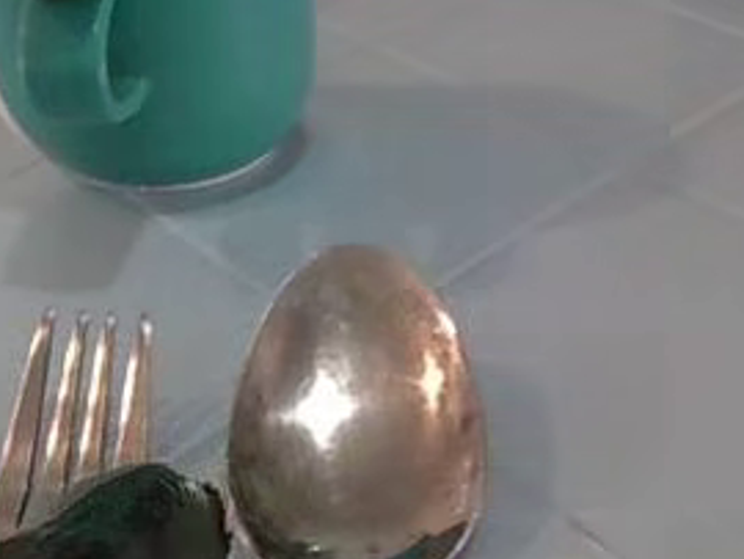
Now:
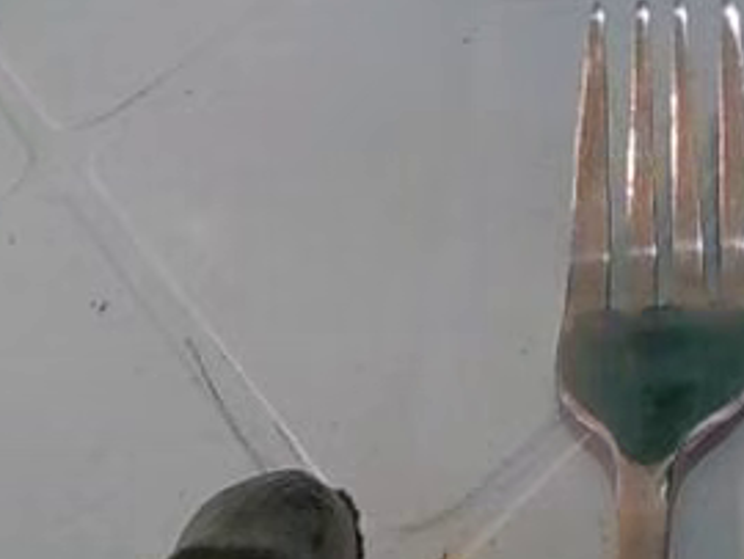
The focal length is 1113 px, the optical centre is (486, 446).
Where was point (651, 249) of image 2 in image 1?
[60, 485]
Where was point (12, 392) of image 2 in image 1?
out of view
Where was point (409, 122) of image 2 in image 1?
out of view
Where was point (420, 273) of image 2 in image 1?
out of view
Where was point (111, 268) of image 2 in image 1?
out of view
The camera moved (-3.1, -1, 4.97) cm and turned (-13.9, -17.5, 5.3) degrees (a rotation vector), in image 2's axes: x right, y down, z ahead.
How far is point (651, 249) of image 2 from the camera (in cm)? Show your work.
Same point in image 1: (60, 485)
Lens distortion: small
Corrected for the turn = (60, 485) rotated by (13.9, 17.5, -5.3) degrees = (409, 239)
Disparity in x = 409 - 651 = -242 px
Pixels from centre = 409 - 486 = -77 px
Depth = (focal length * move right - pixels from centre * move ahead) / disparity = (1113 * (-3.1) - (-77) * 4.97) / (-242) = (-3450.3 - (-382.69)) / (-242) = -3067.61 / (-242) = 12.7 cm
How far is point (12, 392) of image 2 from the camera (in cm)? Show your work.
Same point in image 1: out of view, so can't triangulate
Depth by eye ≈ 14.1 cm
